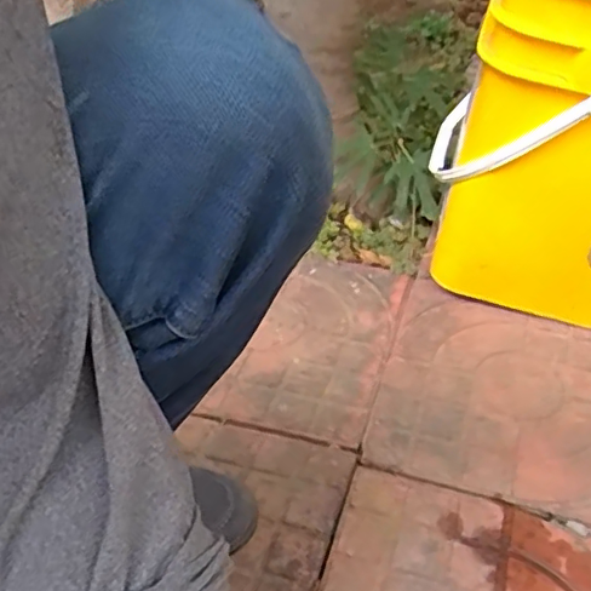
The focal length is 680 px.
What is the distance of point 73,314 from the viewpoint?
26.8 cm

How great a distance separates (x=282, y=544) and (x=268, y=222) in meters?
0.38

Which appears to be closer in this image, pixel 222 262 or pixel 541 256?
pixel 222 262

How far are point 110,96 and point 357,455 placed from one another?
1.501 feet

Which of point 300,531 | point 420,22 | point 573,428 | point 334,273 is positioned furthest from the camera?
point 420,22

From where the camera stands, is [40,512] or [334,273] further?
[334,273]

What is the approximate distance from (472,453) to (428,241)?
32.0cm

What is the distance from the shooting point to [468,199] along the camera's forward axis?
743 mm

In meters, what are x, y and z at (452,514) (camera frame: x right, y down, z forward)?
(0.144, 0.200, 0.594)

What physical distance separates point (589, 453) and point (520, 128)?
324 mm

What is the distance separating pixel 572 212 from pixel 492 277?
0.13m

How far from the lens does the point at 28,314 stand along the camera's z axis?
251 mm

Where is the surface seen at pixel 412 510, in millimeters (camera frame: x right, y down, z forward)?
(107, 197, 597)

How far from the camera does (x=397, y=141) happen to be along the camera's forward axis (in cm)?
92.6

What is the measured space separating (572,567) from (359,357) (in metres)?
0.31

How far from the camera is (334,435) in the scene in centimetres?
66.9

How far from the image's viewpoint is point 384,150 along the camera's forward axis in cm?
94.1

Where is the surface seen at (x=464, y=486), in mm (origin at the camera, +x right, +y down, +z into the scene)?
(160, 180, 613)

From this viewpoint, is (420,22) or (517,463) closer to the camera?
(517,463)

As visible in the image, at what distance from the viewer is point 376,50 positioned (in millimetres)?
975

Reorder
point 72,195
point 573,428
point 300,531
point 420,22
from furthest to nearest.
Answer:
point 420,22 → point 573,428 → point 300,531 → point 72,195

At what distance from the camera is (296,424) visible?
2.235ft

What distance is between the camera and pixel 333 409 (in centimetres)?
69.2
